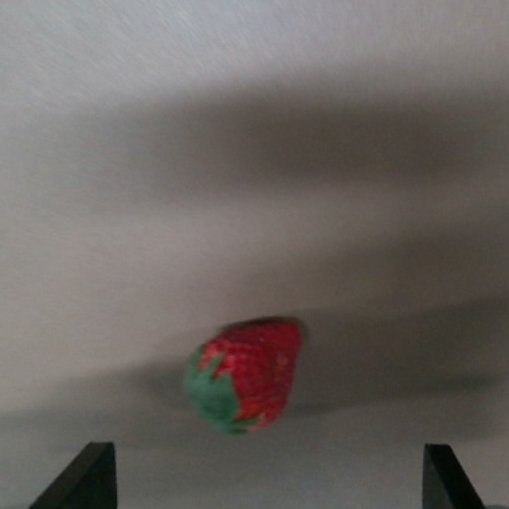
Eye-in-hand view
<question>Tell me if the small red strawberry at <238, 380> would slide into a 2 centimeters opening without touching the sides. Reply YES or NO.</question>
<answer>NO</answer>
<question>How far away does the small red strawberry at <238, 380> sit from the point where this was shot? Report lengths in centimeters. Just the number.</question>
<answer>14.7</answer>
